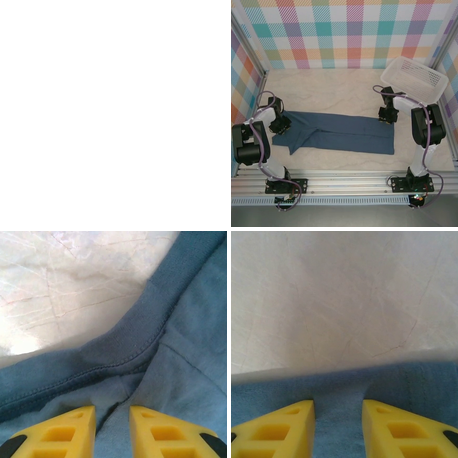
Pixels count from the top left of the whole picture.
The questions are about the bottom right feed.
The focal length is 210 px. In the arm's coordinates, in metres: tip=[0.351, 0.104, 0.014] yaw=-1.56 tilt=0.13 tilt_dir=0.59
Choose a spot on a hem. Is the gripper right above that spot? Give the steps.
Hem: pixel (420, 384)
Spot straight below the gripper: (337, 410)
Offset right in the image ~ 0.033 m
Offset up in the image ~ 0.018 m
Image right, in the arm's axes = (cos(yaw), sin(yaw)) = (cos(-1.56), sin(-1.56)) = (0.011, -1.000)
Image up, in the arm's axes = (-sin(yaw), cos(yaw)) = (1.000, 0.011)
Move = offset right * image right + offset up * image up = 0.033 * (0.011, -1.000) + 0.018 * (1.000, 0.011) = (0.018, -0.033) m
Target = tip + move = (0.351, 0.104) + (0.018, -0.033) = (0.369, 0.071) m
Distance to move = sqrt(0.018**2 + (-0.033)**2) = 0.038 m
Lined up (within 0.02 m)? 0.038 >= 0.02, so no
